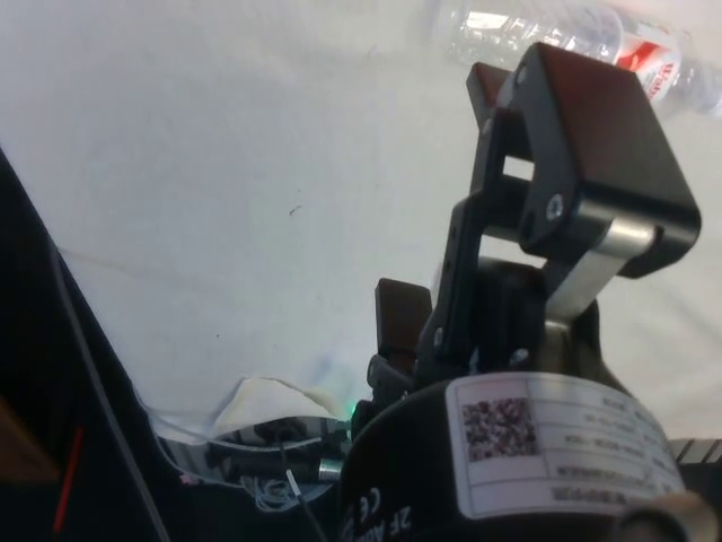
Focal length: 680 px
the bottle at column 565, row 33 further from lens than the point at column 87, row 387 No.
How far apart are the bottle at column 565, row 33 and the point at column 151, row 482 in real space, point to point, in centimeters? Around 91.8 cm.
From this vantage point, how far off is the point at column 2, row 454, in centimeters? Roughly 102.0 cm.
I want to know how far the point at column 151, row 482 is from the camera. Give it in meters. That's 1.079 m.
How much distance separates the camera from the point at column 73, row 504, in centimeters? Roughly 107.4 cm.
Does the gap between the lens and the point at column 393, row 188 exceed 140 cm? No.
